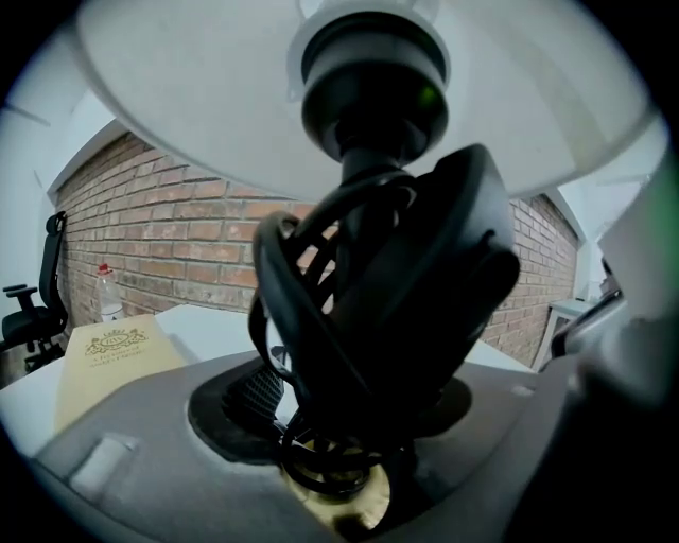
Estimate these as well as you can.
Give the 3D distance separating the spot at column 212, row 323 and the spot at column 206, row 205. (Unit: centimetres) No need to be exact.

Roughly 32 cm.

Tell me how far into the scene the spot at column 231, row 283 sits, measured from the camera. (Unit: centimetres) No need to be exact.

Roughly 38 cm.

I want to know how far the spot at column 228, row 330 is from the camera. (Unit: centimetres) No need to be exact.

Roughly 30 cm.

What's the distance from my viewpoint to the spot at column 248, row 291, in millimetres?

Roughly 386 mm.

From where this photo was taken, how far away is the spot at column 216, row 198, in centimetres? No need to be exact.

Roughly 35 cm.

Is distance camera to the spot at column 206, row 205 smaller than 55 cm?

Yes.

